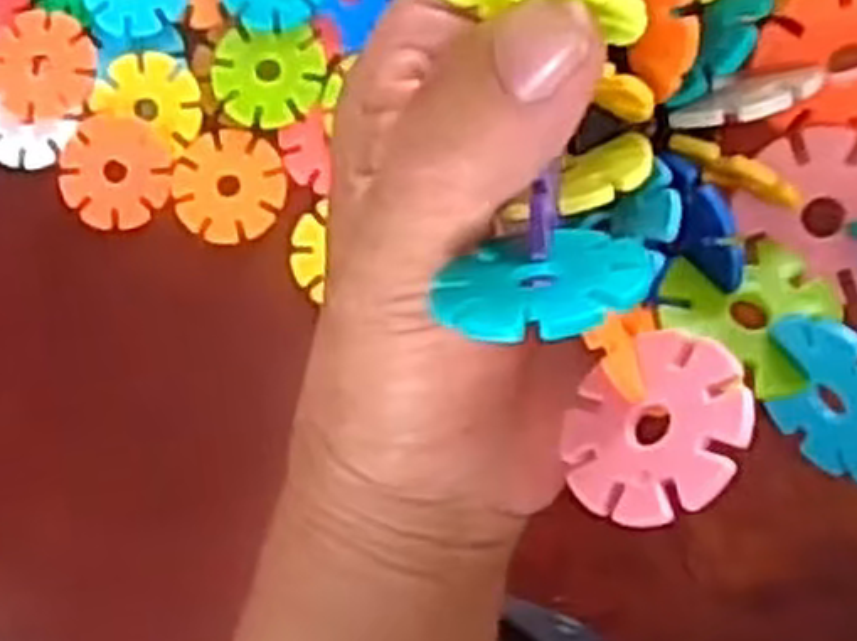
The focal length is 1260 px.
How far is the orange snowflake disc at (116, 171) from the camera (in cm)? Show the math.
Edges: (108, 112), (108, 231)
True size ≈ 3.4 cm
Size in the image = 231 - 112 = 119 px
Distance = focal length × true size / size in the image = 1260 × 3.4 / 119 = 36.0 cm
